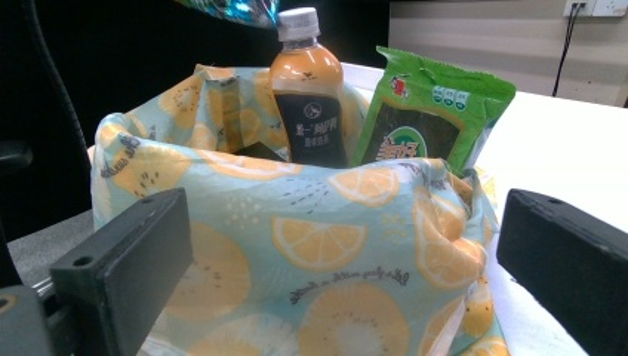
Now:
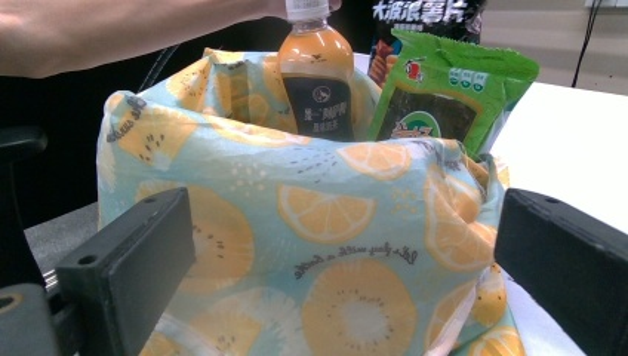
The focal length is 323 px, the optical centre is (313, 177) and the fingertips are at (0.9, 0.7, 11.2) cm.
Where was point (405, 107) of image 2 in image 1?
[392, 122]
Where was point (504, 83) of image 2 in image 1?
[484, 103]
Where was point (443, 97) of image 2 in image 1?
[428, 113]
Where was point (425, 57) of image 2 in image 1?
[410, 73]
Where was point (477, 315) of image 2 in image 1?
[466, 326]
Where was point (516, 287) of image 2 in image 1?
[503, 296]
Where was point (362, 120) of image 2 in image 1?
[352, 134]
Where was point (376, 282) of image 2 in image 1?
[370, 304]
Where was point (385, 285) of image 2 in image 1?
[379, 306]
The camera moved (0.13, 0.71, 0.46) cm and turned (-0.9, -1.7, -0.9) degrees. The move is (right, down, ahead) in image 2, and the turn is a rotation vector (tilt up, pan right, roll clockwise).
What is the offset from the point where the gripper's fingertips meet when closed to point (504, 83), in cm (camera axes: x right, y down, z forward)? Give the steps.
In image 1: (484, 103)
Lens distortion: small
Without the rotation = (484, 103) rotated by (0.9, 1.7, 0.9) degrees = (498, 99)
Parallax in y = 99 − 83 = 16 px
Pixels from centre = 99 − 177 = -78 px
Depth = (focal length × move down − pixels from centre × move ahead) ÷ parallax = (323 × 0.71 − (-78) × 0.46) ÷ 16 = (229.33 − (-35.88)) ÷ 16 = 265.21 ÷ 16 = 16.6 cm
Right of the camera = (x − centre x) × depth ÷ focal length = (504 − 313) × 16.6 ÷ 323 = 9.8 cm
Down from the camera = (y − centre y) × depth ÷ focal length = (83 − 177) × 16.6 ÷ 323 = -4.8 cm
From the fingertips = (right, down, depth) − fingertips = (9.8, -4.8, 16.6) − (0.9, 0.7, 11.2) = (8.9, -5.5, 5.4) cm
Between the fingers? no
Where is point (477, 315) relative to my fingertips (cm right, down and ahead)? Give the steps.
In image 1: (466, 326)
Lens distortion: small
Without the rotation = (466, 326) rotated by (0.9, 1.7, 0.9) degrees = (474, 324)
Parallax in y = 324 − 315 = 9 px, too small to triangulate
Estimated depth ≈ 15.6 cm
Right of the camera = (x − centre x) × depth ÷ focal length = (477 − 313) × 15.6 ÷ 323 = 7.9 cm
Down from the camera = (y − centre y) × depth ÷ focal length = (315 − 177) × 15.6 ÷ 323 = 6.7 cm
From the fingertips = (right, down, depth) − fingertips = (7.9, 6.7, 15.6) − (0.9, 0.7, 11.2) = (7.0, 6.0, 4.4) cm
Between the fingers? no
